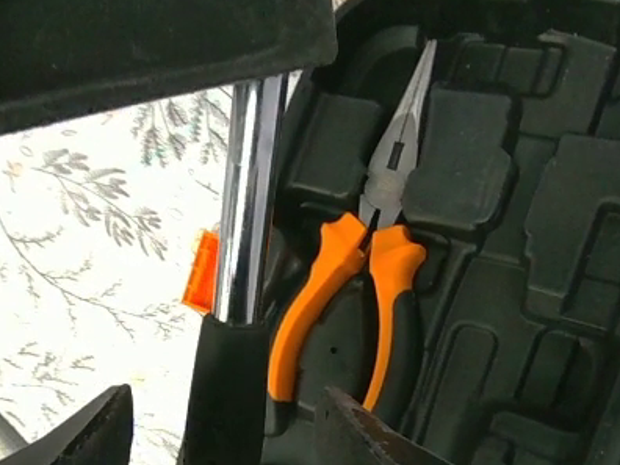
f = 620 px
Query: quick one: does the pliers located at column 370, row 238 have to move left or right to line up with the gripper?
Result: Left.
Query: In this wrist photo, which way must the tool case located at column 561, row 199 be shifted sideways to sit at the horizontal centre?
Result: Left.
